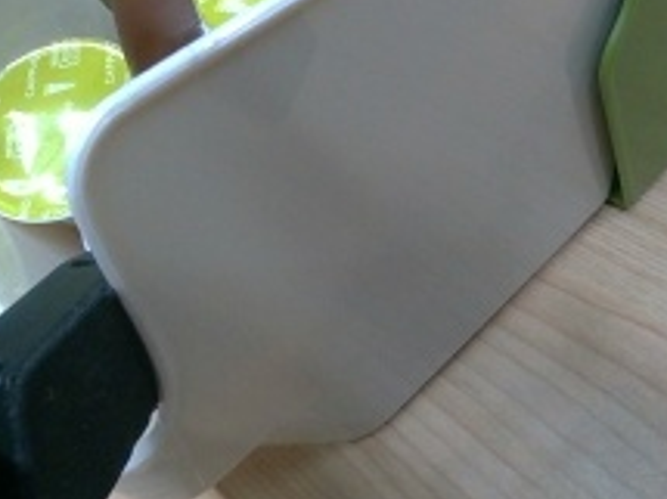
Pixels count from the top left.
Range to the spot at (559, 32)?

about 12.2 centimetres

From where this photo was taken, how far away is the spot at (572, 457)?

about 14.9 centimetres

Find the difference in distance from the camera, the spot at (280, 497) versus the spot at (296, 7).

about 8.5 centimetres

